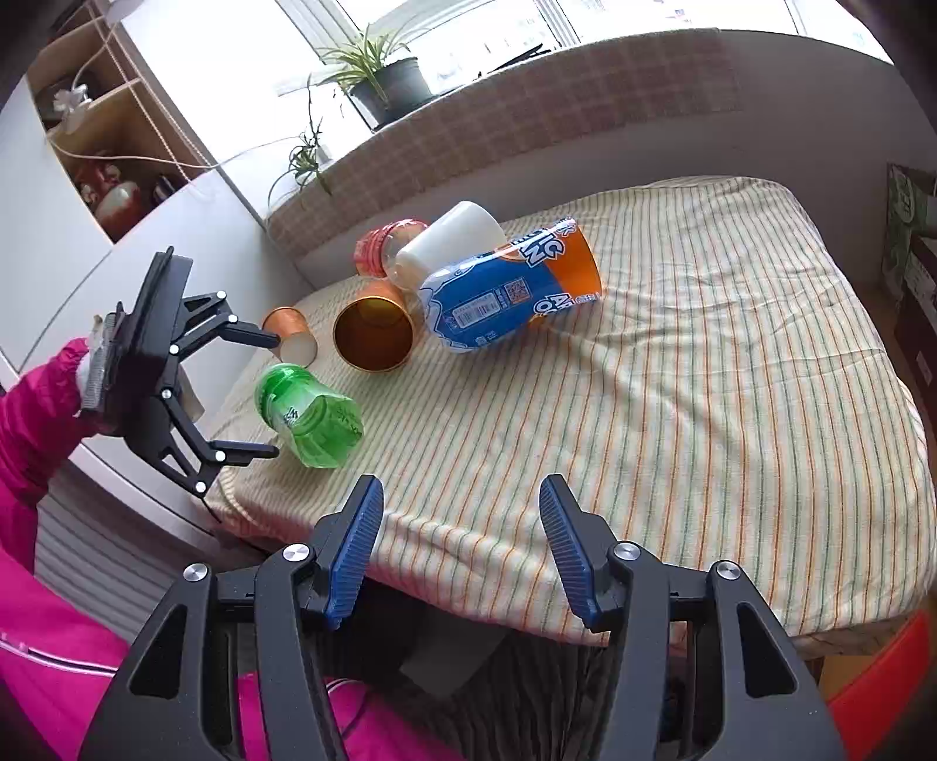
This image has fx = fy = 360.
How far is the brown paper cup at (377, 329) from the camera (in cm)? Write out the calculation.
Physical size ~ 7.2 cm
Opposite edges: (348, 303), (407, 357)
Apparent size = sqrt((407 - 348)**2 + (357 - 303)**2) = 80 px
Distance from the camera = focal length * physical size / apparent size = 360 * 7.2 / 80 = 32.4 cm
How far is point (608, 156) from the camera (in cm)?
38.7
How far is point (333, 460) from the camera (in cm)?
26.3
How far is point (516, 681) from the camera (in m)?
0.267
